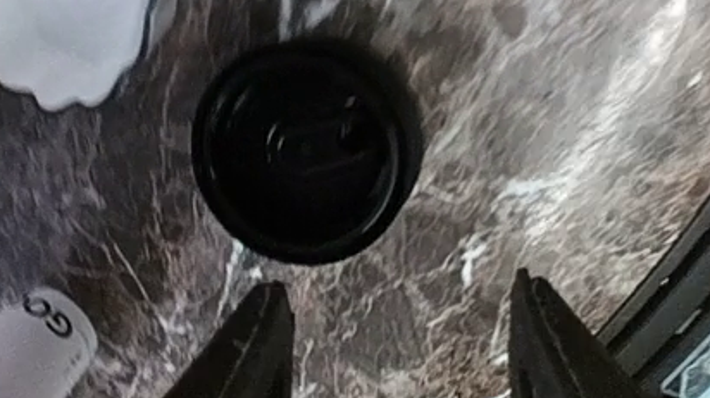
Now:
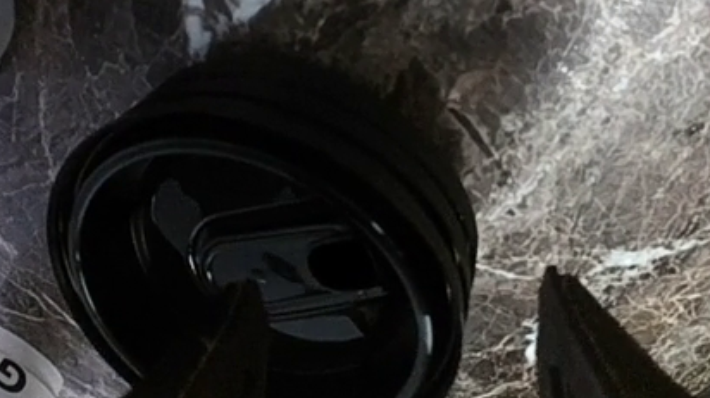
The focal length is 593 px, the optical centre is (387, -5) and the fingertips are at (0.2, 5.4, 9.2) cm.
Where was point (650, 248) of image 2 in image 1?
[533, 180]
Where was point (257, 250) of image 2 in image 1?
[307, 133]
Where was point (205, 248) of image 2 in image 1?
[277, 136]
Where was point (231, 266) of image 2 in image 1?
[290, 145]
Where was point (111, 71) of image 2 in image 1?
[227, 55]
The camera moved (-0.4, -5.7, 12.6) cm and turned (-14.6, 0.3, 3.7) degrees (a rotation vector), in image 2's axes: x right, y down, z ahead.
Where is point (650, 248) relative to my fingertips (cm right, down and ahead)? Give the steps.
Same point in image 1: (533, 180)
Lens distortion: too large to triangulate
Depth by eye ~ 14.1 cm
Right of the camera ~ 7.2 cm
Down from the camera ~ 6.9 cm
From the fingertips = (right, down, depth) - fingertips = (7.2, 6.9, 14.1) - (0.2, 5.4, 9.2) = (7.0, 1.5, 4.9) cm
Between the fingers? no
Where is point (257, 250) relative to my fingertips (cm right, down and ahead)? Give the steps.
Same point in image 1: (307, 133)
Lens distortion: large, but it mostly cancels out here
With the camera's turn undone = (307, 133) rotated by (14.6, -0.3, -3.7) degrees = (310, -16)
Disparity in y = -16 - 250 = -266 px
Pixels from centre = -16 - (-5) = -11 px
Depth = (focal length * move down - pixels from centre * move ahead) / disparity = (593 * (-5.7) - (-11) * 12.6) / (-266) = (-3380.1 - (-138.6)) / (-266) = -3241.5 / (-266) = 12.2 cm
Right of the camera ~ -2.9 cm
Down from the camera ~ 5.7 cm
From the fingertips = (right, down, depth) - fingertips = (-2.9, 5.7, 12.2) - (0.2, 5.4, 9.2) = (-3.1, 0.3, 3.0) cm
Between the fingers? no
